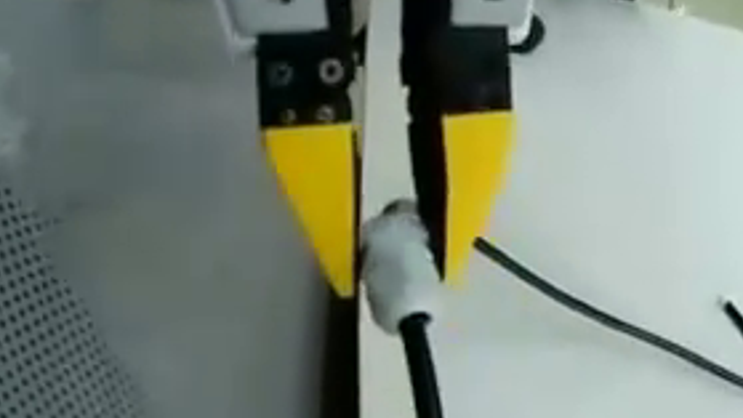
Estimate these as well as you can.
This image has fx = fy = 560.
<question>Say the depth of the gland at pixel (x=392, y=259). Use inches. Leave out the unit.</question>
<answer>5.5</answer>
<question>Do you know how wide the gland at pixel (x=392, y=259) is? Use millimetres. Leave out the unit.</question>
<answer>17</answer>
